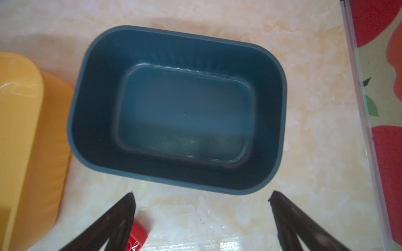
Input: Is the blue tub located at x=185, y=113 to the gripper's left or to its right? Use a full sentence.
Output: The blue tub located at x=185, y=113 is positioned to the gripper's left.
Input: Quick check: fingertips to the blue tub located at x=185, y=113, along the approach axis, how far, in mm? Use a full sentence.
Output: In the pointing direction, the distance still to close between the jaws and the blue tub located at x=185, y=113 is 140 millimeters.
